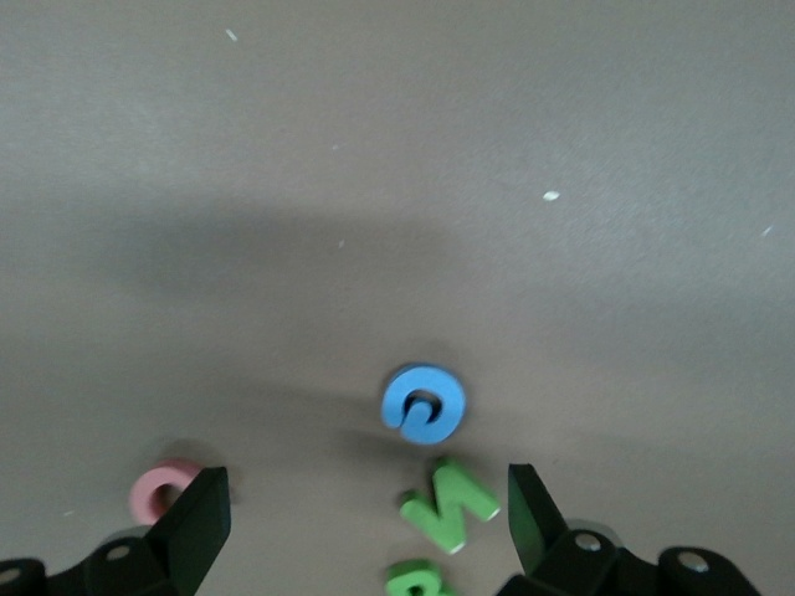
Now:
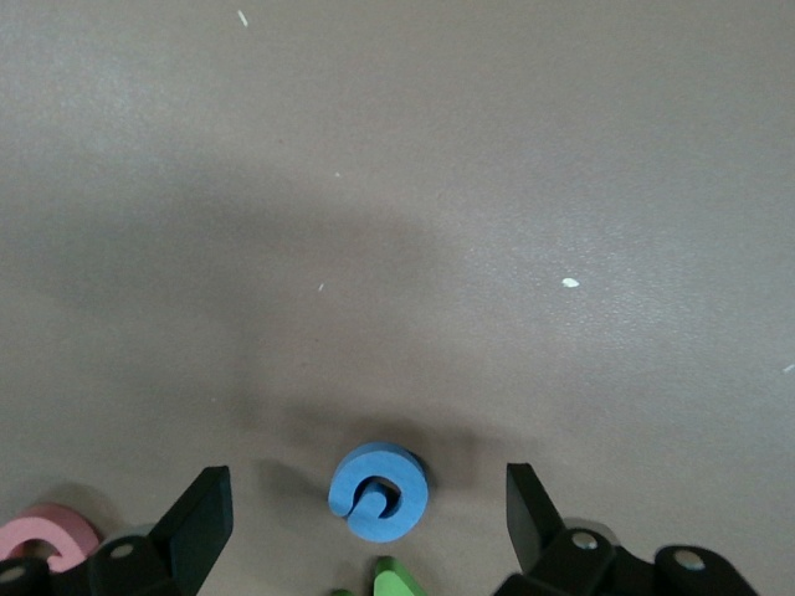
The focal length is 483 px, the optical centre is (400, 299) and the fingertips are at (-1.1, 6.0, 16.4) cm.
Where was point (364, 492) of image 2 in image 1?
[411, 405]
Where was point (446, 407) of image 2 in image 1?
[466, 324]
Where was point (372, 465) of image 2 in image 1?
[412, 381]
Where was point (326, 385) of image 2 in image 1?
[362, 324]
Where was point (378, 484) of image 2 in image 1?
[421, 396]
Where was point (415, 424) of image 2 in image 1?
[443, 342]
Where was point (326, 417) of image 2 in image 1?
[367, 350]
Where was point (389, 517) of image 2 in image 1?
[435, 421]
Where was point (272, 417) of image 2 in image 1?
[323, 359]
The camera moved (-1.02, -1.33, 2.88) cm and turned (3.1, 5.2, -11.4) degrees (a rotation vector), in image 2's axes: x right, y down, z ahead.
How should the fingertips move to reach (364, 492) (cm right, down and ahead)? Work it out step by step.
Same point in image 1: (411, 405)
Lens distortion: small
With the camera's turn undone = (411, 405) rotated by (-3.1, -5.2, 11.4) degrees = (343, 429)
Shift in y = 429 - 492 = -63 px
Pixels from centre = 429 - 299 = 130 px
Depth = (focal length × move down - pixels from centre × move ahead) / shift = (483 × (-1.33) - 130 × 2.88) / (-63) = (-642.39 - 374.4) / (-63) = -1016.79 / (-63) = 16.1 cm
Right of the camera = (x - centre x) × depth / focal length = (364 - 400) × 16.1 / 483 = -1.2 cm
Down from the camera = (y - centre y) × depth / focal length = (492 - 299) × 16.1 / 483 = 6.4 cm
Offset = (right, down, depth) - fingertips = (-1.2, 6.4, 16.1) - (-1.1, 6.0, 16.4) = (-0.1, 0.4, -0.3) cm
If I closed now, would that point be between the fingertips? yes
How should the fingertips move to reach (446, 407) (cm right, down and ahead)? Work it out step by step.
Same point in image 1: (466, 324)
Lens distortion: small
With the camera's turn undone = (466, 324) rotated by (-3.1, -5.2, 11.4) degrees = (413, 358)
Shift in y = 358 - 407 = -49 px
Pixels from centre = 358 - 299 = 59 px
Depth = (focal length × move down - pixels from centre × move ahead) / shift = (483 × (-1.33) - 59 × 2.88) / (-49) = (-642.39 - 169.92) / (-49) = -812.31 / (-49) = 16.6 cm
Right of the camera = (x - centre x) × depth / focal length = (446 - 400) × 16.6 / 483 = 1.6 cm
Down from the camera = (y - centre y) × depth / focal length = (407 - 299) × 16.6 / 483 = 3.7 cm
Offset = (right, down, depth) - fingertips = (1.6, 3.7, 16.6) - (-1.1, 6.0, 16.4) = (2.7, -2.3, 0.2) cm
If I closed now, would that point be between the fingertips? no
